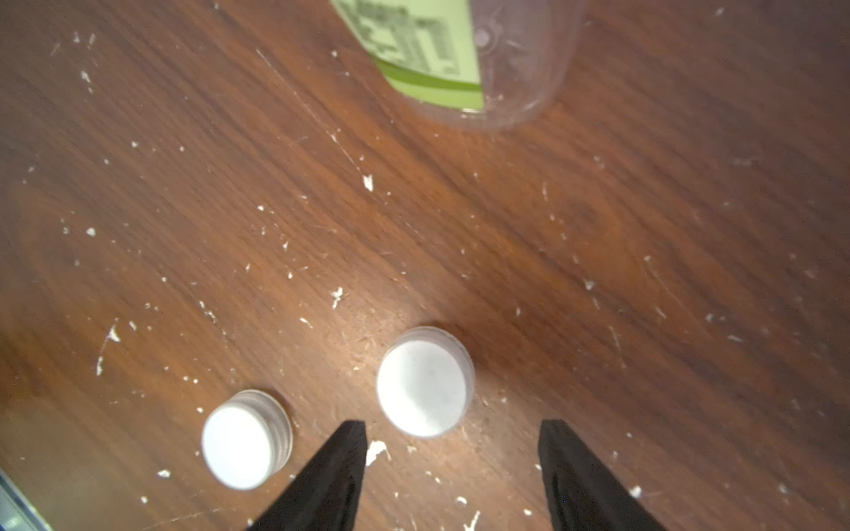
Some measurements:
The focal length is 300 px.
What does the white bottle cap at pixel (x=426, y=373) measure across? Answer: Around 3.7 centimeters across.
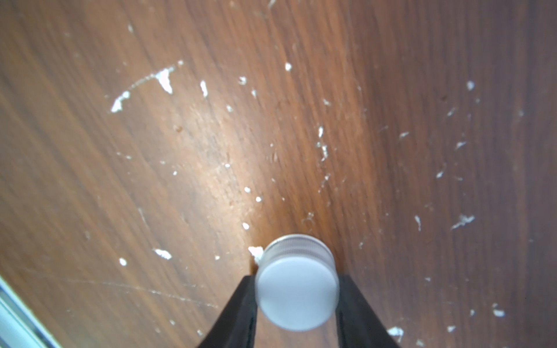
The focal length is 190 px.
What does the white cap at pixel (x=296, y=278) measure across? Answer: Around 3.3 centimeters across.
